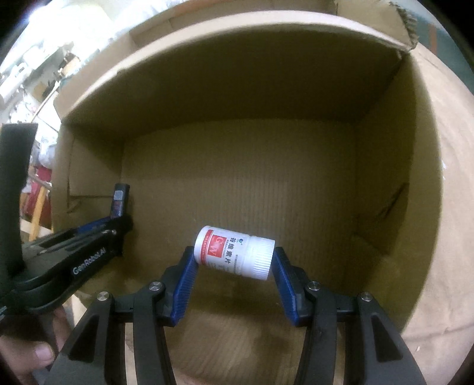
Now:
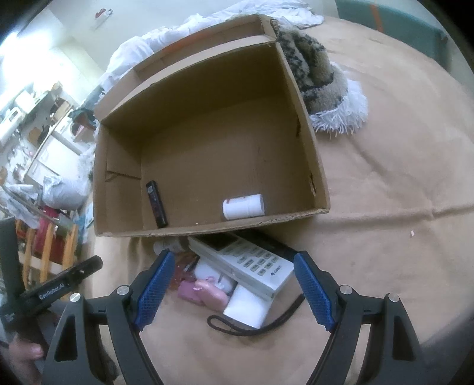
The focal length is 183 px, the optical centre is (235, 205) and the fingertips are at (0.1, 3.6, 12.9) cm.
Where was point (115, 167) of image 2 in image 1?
[82, 187]
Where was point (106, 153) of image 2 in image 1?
[68, 169]
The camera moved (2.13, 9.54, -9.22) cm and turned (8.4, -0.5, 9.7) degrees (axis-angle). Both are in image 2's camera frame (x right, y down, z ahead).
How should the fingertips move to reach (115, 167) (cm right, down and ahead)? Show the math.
In image 1: (82, 187)
Lens distortion: too large to triangulate
Estimated depth ≈ 25.0 cm
Right of the camera ≈ -19.9 cm
Down from the camera ≈ -6.3 cm
From the fingertips = (right, down, depth) − fingertips = (-19.9, -6.3, 25.0) − (0.1, 3.6, 12.9) = (-20.0, -9.9, 12.1) cm
Would the fingertips close on that exact spot? no
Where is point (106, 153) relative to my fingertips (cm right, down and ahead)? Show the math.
In image 1: (68, 169)
Lens distortion: too large to triangulate
Estimated depth ≈ 23.1 cm
Right of the camera ≈ -20.9 cm
Down from the camera ≈ -8.3 cm
From the fingertips = (right, down, depth) − fingertips = (-20.9, -8.3, 23.1) − (0.1, 3.6, 12.9) = (-21.0, -11.9, 10.2) cm
Would the fingertips close on that exact spot? no
